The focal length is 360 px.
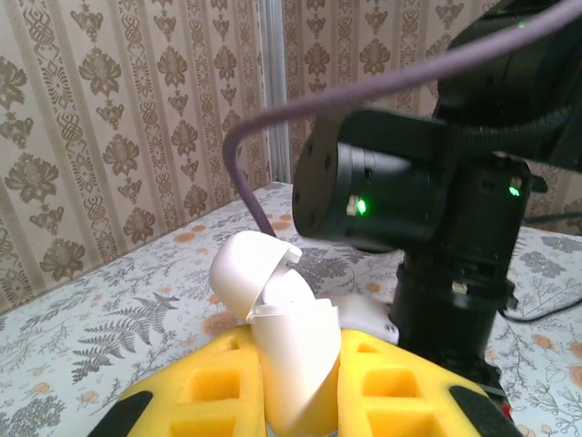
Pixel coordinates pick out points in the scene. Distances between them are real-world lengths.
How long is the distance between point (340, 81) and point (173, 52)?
36.4 cm

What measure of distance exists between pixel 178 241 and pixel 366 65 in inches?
21.05

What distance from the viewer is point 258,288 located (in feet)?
0.254

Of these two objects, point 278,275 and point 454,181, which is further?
point 454,181

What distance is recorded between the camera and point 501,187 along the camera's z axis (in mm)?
174

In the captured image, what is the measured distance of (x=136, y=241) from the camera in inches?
26.62

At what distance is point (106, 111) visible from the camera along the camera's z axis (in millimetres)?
581

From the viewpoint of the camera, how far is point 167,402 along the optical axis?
5.9cm

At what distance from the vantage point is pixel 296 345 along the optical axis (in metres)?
0.073

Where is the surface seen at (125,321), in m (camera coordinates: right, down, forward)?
(-0.218, 0.133, 0.456)

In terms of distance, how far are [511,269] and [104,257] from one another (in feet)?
2.197

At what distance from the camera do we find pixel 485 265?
18.3 cm

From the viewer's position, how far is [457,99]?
0.189 metres

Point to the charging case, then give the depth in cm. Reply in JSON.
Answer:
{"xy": [293, 360], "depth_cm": 7.3}

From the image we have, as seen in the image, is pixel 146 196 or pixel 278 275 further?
pixel 146 196

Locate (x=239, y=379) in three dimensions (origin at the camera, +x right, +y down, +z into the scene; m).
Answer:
(-0.010, 0.031, 0.068)

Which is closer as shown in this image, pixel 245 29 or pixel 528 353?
pixel 528 353

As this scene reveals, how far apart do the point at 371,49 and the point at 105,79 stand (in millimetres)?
517
